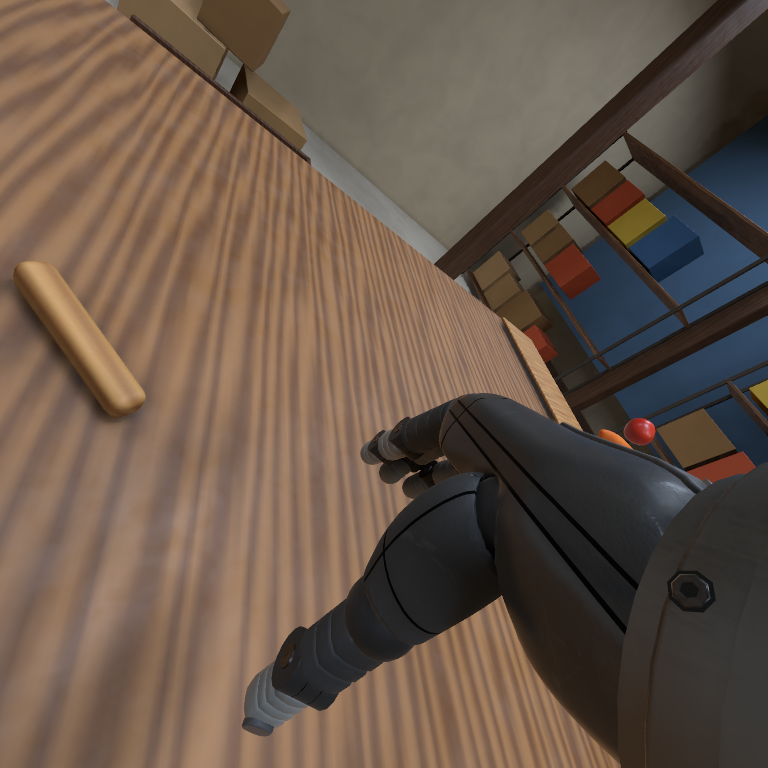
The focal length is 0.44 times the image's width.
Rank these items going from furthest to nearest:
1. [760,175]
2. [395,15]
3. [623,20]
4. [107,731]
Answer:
[760,175] → [623,20] → [395,15] → [107,731]

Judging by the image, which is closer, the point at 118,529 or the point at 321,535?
the point at 118,529

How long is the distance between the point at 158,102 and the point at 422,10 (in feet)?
12.79

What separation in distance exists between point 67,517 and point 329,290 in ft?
1.45

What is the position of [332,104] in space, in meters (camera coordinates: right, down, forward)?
(-0.502, -2.727, 3.571)

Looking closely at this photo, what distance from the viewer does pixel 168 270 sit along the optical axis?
0.37 metres

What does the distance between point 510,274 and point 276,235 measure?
14.314 feet

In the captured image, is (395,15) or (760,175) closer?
(395,15)

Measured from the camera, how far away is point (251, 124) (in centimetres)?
72.4

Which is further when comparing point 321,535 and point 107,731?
point 321,535

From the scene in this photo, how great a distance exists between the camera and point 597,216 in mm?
3822

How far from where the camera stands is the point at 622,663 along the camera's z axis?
4.1 centimetres

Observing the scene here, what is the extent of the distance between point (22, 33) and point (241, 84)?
2594mm

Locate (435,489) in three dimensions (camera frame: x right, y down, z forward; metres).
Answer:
(0.011, 0.023, 0.081)

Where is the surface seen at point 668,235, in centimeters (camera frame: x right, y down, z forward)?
(254.1, -132.6, 326.9)

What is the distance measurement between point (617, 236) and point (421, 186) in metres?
2.20

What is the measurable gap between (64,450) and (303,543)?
183mm

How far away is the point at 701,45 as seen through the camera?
2.44 meters

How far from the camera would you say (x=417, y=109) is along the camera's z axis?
3734 mm

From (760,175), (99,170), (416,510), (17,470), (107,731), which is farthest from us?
(760,175)

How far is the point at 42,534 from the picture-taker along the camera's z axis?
20.6cm

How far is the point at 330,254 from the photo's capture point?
656 millimetres

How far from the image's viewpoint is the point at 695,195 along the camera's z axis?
3314mm
